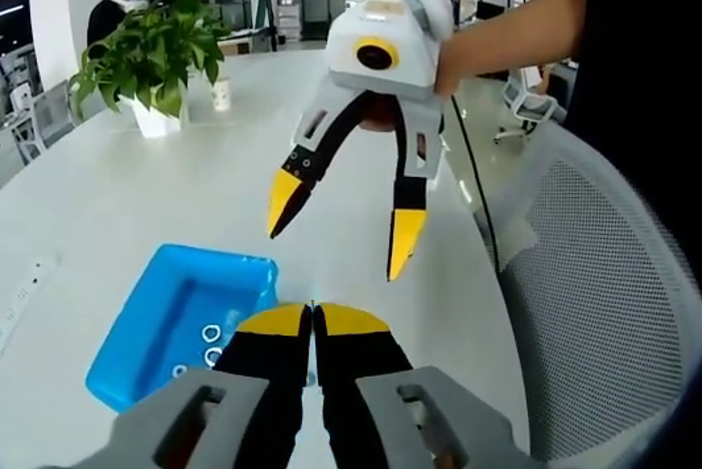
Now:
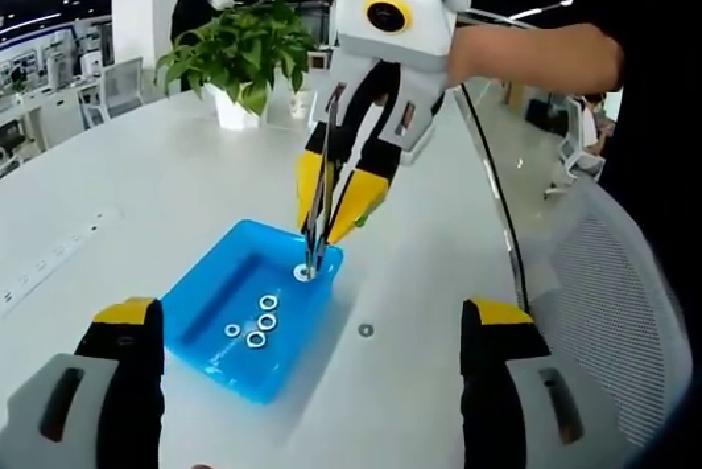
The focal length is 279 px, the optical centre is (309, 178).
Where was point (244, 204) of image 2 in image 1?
[176, 217]
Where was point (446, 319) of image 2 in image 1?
[416, 310]
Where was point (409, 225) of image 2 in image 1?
[354, 207]
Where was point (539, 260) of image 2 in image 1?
[511, 220]
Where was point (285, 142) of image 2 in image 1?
[212, 139]
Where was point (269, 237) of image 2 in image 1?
[198, 258]
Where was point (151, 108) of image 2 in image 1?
[76, 133]
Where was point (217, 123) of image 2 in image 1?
[139, 134]
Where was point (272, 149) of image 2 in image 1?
[196, 151]
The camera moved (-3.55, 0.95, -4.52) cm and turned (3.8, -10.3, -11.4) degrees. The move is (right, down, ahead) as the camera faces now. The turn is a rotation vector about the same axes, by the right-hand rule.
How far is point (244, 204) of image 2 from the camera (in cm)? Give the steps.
Match in image 1: (176, 217)
Lens distortion: too large to triangulate
Estimated depth ≈ 42.2 cm
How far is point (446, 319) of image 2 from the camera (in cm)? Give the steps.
Match in image 1: (416, 310)
Lens distortion: too large to triangulate
Estimated depth ≈ 24.3 cm
